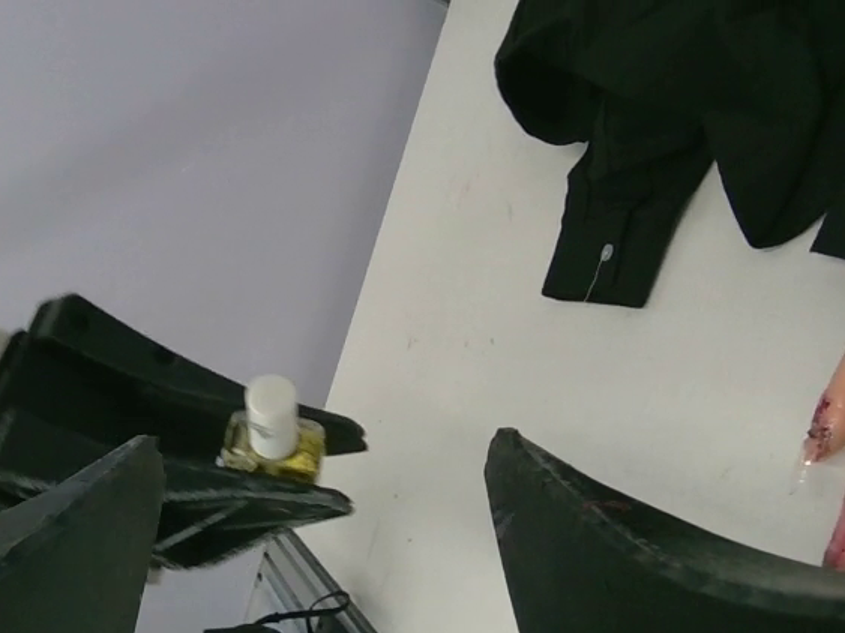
Given a maximum fingertip travel of 0.04 m, is the bottle out of reach of the gripper?
(A) No
(B) Yes
B
The gripper should line up with the cap seen at (272, 390); which way should it move sideways?
(A) right
(B) left
B
